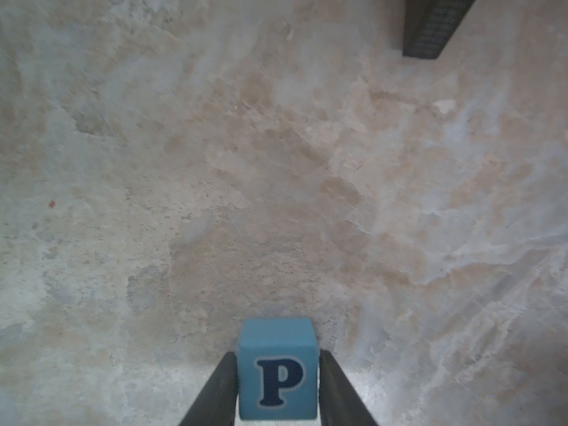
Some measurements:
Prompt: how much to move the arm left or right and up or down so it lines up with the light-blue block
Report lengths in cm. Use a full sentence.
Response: Centering the claw on the light-blue block means moving it 0.0cm left and 1.4cm up.

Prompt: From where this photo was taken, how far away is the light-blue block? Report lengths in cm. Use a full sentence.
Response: The light-blue block appears at a camera distance of 8.2cm.

